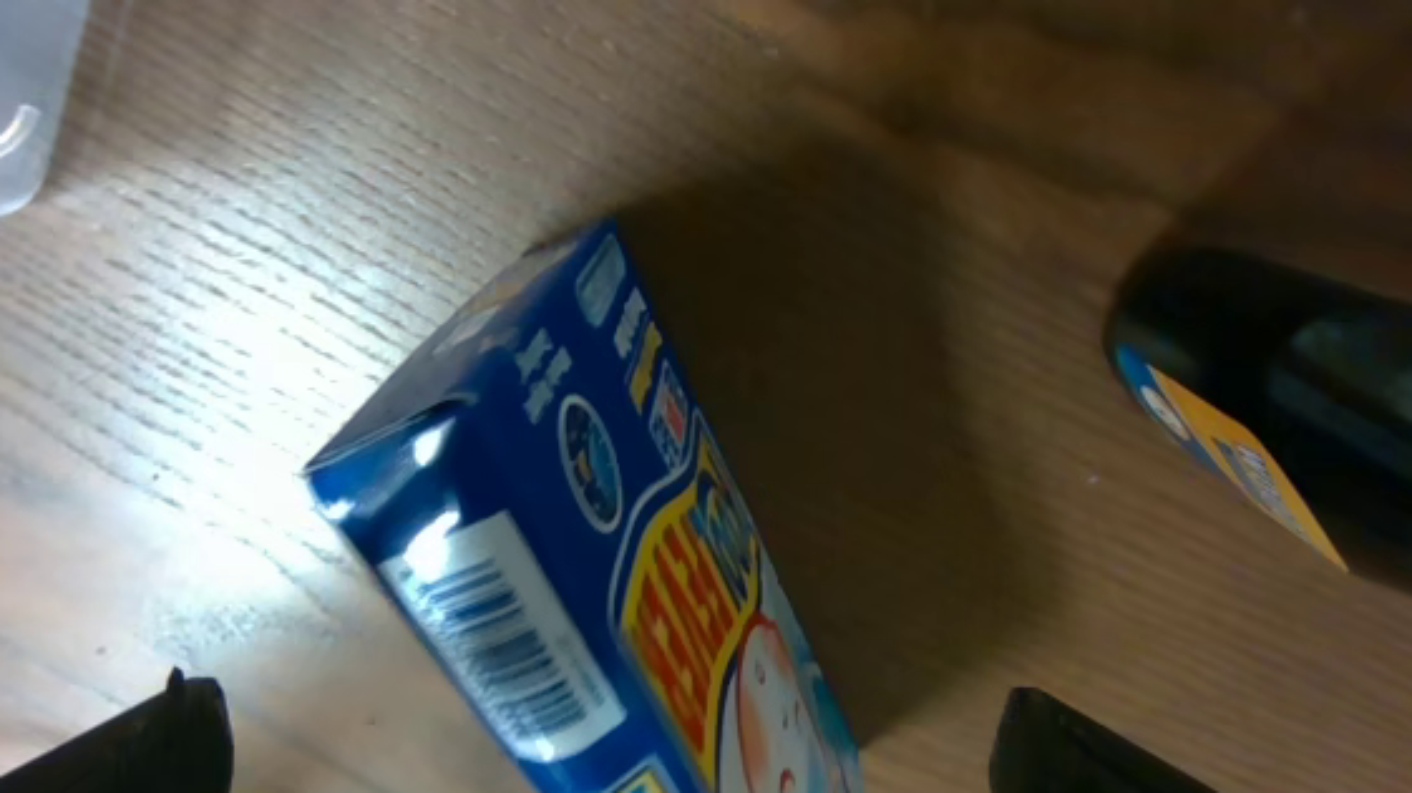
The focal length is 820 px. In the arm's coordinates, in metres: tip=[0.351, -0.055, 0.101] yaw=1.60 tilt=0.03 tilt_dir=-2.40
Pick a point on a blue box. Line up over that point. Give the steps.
Blue box: pixel (524, 487)
Where the gripper would land: (610, 675)
Error right in the picture ≈ -0.010 m
Error up in the picture ≈ 0.025 m
Picture right, in the arm's axes = (cos(yaw), sin(yaw)) = (cos(1.60), sin(1.60)) = (-0.029, 1.000)
Picture up, in the arm's axes = (-sin(yaw), cos(yaw)) = (-1.000, -0.029)
Move = error right × picture right + error up × picture up = -0.010 × (-0.029, 1.000) + 0.025 × (-1.000, -0.029) = (-0.025, -0.011) m
Target = tip + move = (0.351, -0.055) + (-0.025, -0.011) = (0.326, -0.066) m
Length of the move = √((-0.025)² + (-0.011)²) = 0.027 m
Lined up to begin with (within 0.02 m)? 0.027 ≥ 0.02, so no
